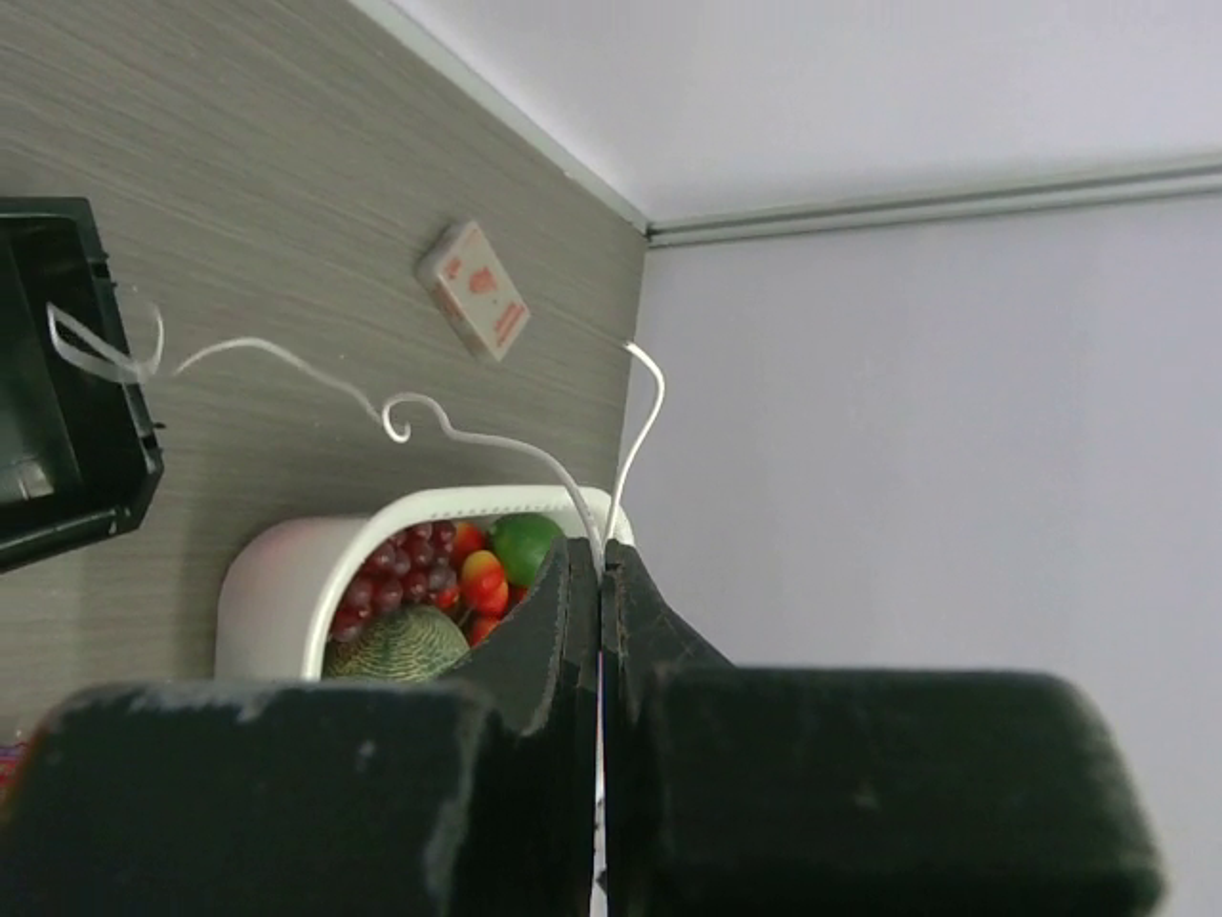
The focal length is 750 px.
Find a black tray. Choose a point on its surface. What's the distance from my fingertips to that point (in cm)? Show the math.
Where the fingertips would meet: pixel (595, 554), depth ≈ 14.9 cm
Black tray: pixel (83, 467), depth ≈ 42.6 cm
Ahead = object depth − fingertip depth = 42.6 − 14.9 = 27.7 cm
Right of the fingertips ≈ -30.1 cm
Down from the fingertips ≈ -1.6 cm
Distance = √(ahead² + right² + down²) = √(27.7² + (-30.1)² + (-1.6)²) = 40.9 cm
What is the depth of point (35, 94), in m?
0.407
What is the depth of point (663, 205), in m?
0.938
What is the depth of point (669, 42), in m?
0.623
